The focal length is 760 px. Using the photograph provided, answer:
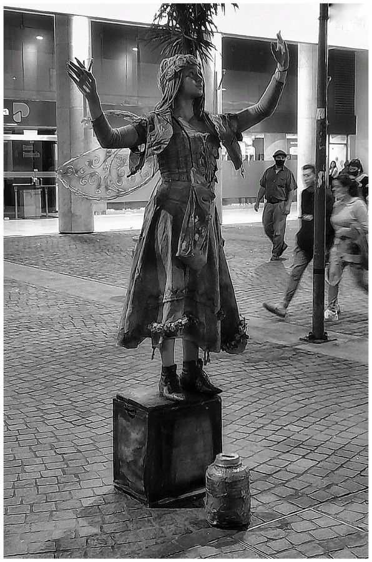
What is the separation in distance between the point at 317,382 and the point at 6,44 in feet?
74.8

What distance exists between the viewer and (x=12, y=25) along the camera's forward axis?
26.7m

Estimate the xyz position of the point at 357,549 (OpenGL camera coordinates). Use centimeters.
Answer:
(89, -140, -398)

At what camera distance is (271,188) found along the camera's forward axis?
15945 millimetres

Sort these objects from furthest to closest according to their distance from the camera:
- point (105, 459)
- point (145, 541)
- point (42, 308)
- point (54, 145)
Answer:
point (54, 145) → point (42, 308) → point (105, 459) → point (145, 541)

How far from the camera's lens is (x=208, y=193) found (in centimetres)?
443

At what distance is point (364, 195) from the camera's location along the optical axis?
42.0ft

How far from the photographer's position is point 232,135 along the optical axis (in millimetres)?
4598

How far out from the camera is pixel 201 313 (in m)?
4.45

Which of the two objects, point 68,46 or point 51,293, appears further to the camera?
point 68,46

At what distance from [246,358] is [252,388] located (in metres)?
1.15

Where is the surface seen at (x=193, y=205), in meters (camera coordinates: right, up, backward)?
(0.04, 0.43, -4.36)

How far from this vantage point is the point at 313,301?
8922mm

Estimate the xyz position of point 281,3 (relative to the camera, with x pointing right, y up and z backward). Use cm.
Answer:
(230, 672, -1845)

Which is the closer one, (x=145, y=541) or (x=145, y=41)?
(x=145, y=541)

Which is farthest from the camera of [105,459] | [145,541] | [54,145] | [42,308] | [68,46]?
[54,145]

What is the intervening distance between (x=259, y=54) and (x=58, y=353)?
83.6 feet

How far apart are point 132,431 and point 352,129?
32.0 meters

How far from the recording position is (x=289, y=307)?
1111cm

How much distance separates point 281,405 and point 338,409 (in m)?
0.47

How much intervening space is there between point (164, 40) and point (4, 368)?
3673 millimetres

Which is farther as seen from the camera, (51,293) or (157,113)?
(51,293)

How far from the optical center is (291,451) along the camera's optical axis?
17.8 feet
